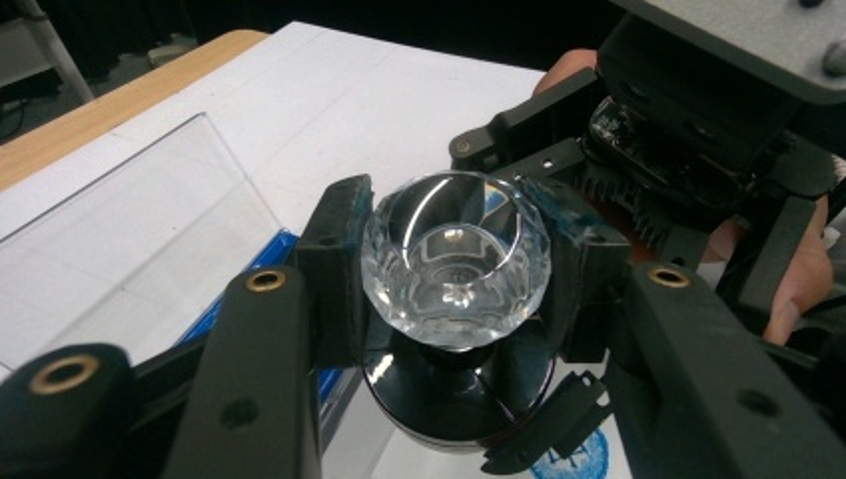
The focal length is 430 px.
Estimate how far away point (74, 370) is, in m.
0.057
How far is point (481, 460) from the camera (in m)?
0.198
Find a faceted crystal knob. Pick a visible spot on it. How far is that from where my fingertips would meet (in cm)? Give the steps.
Where the fingertips would meet: at (442, 221), depth ≈ 10.8 cm
Faceted crystal knob: at (455, 266), depth ≈ 8.5 cm
Ahead = object depth − fingertip depth = 8.5 − 10.8 = -2.3 cm
Right of the fingertips ≈ 0.2 cm
Down from the fingertips ≈ 1.0 cm
Straight-line distance = √(ahead² + right² + down²) = √((-2.3)² + 0.2² + 1.0²) = 2.5 cm
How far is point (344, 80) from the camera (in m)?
0.452
